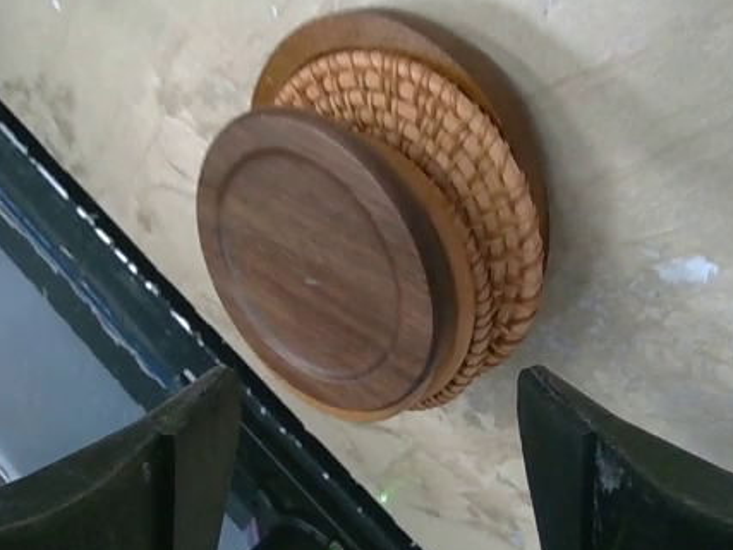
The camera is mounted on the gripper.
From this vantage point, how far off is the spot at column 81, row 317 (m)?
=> That's 0.45 metres.
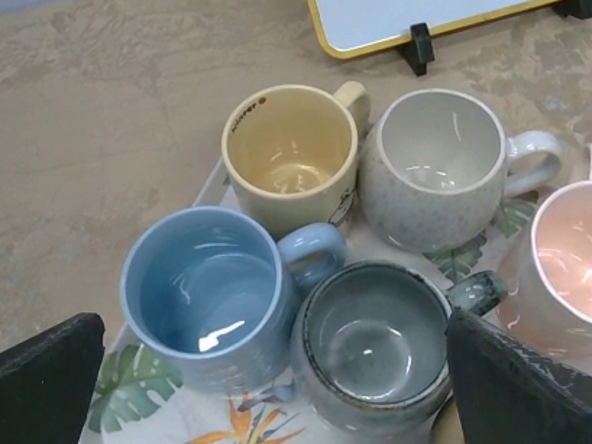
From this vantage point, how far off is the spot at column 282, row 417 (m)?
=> That's 0.36 metres.
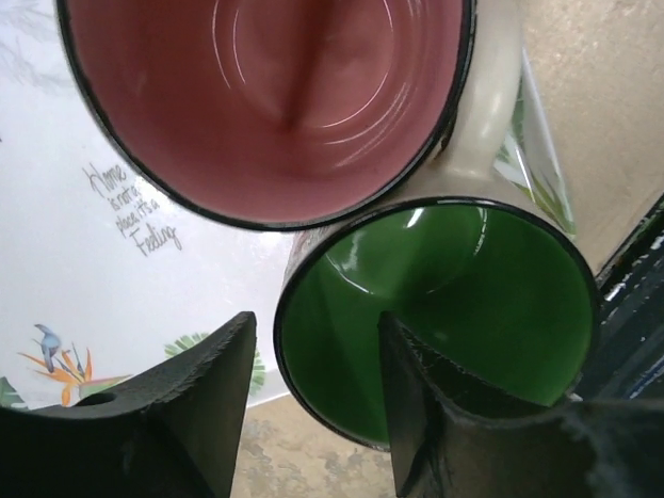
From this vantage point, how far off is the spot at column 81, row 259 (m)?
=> That's 0.25 metres.
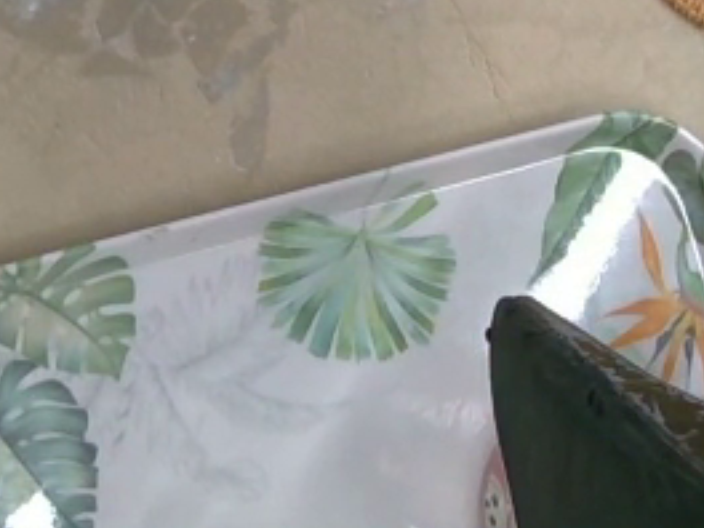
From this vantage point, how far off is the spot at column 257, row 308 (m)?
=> That's 0.36 metres.
